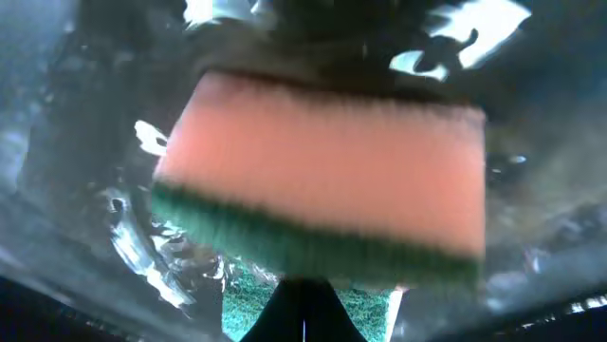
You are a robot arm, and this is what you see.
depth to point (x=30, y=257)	13.0 cm
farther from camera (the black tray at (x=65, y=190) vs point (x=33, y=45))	the black tray at (x=65, y=190)
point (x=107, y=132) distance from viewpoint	7.9 cm
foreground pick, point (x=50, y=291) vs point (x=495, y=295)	point (x=495, y=295)
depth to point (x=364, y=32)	5.5 cm
